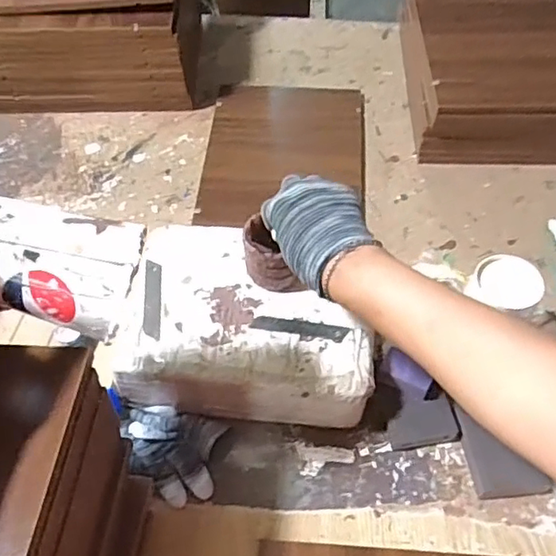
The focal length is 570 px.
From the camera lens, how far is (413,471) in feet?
1.971

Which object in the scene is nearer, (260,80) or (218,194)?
(218,194)

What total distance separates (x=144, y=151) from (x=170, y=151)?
4.1 cm

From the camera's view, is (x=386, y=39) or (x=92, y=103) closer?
(x=92, y=103)

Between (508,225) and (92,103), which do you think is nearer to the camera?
(508,225)

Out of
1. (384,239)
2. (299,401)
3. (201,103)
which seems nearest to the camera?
(299,401)

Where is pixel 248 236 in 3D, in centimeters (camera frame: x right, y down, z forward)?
(-3.0, -4.2, 57.5)

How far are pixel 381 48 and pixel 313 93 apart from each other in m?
0.182

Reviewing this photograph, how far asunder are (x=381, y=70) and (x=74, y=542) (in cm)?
89.0

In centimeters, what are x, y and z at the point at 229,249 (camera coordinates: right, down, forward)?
(-5.6, -3.2, 65.2)

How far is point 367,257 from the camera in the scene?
1.447ft

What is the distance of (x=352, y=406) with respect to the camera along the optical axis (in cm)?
57.0

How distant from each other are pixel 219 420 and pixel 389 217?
38.5 centimetres

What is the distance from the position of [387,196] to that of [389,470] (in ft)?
1.330

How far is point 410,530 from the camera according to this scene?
56.2cm

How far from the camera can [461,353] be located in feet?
1.199

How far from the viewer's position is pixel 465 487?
1.934ft

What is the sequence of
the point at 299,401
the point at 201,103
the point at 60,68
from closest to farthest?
the point at 299,401, the point at 60,68, the point at 201,103

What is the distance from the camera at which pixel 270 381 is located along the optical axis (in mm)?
559

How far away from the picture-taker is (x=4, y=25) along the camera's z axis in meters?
0.820

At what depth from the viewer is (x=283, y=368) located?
562 millimetres

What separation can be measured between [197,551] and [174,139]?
24.09 inches

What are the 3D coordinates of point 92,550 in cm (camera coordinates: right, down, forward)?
(-13.5, 19.7, 41.6)
